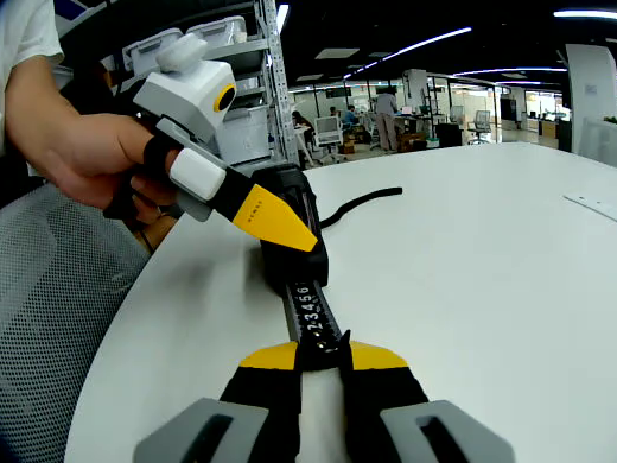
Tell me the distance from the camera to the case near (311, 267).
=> 166 millimeters
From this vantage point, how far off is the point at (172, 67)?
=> 142 millimeters
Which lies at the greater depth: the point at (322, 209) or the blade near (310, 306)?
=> The point at (322, 209)
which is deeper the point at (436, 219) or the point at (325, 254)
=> The point at (436, 219)
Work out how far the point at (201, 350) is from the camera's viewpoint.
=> 139 millimeters
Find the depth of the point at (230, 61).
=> 882 millimeters
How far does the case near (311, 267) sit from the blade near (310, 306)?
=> 31 millimeters
